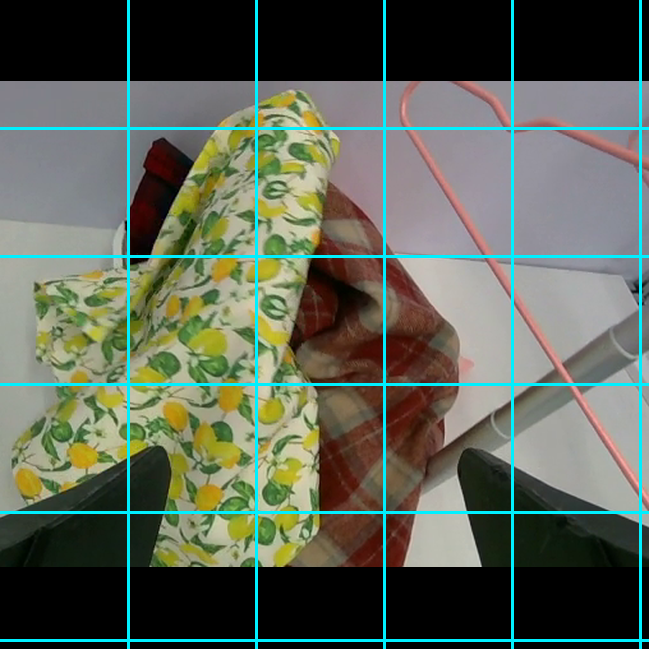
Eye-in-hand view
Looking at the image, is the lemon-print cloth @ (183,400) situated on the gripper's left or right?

left

